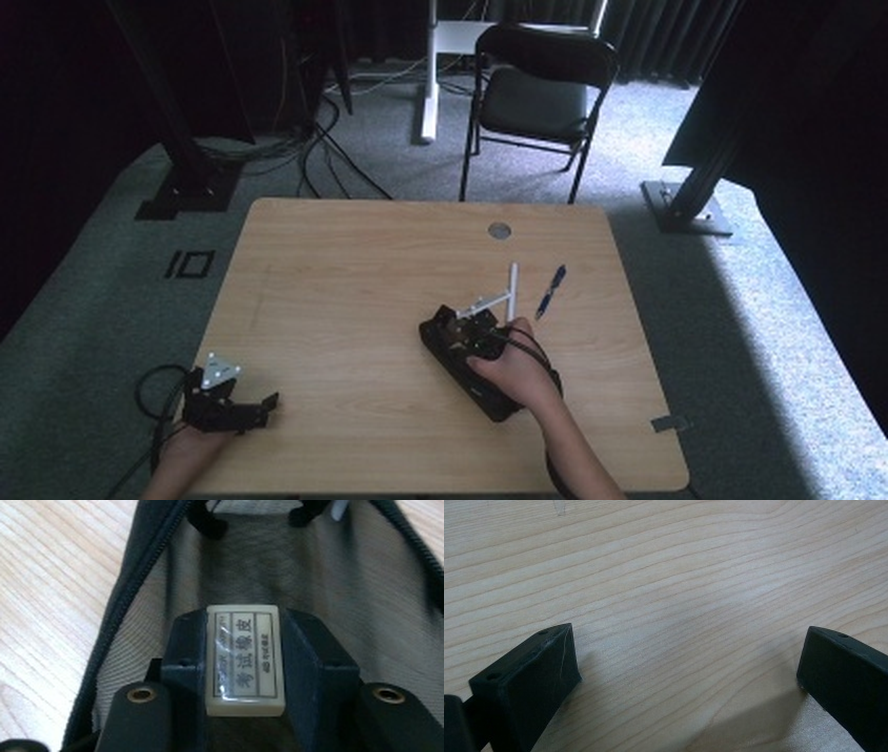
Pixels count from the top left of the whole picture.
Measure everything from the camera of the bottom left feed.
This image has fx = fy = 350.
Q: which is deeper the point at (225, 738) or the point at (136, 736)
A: The point at (225, 738)
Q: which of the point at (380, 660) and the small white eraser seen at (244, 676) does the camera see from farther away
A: The point at (380, 660)
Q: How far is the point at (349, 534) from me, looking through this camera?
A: 0.166 m
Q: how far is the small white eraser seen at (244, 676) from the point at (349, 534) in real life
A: 0.104 m
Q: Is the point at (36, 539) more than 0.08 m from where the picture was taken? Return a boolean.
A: True
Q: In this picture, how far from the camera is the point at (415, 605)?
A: 0.155 m
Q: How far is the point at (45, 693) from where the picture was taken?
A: 0.155 m
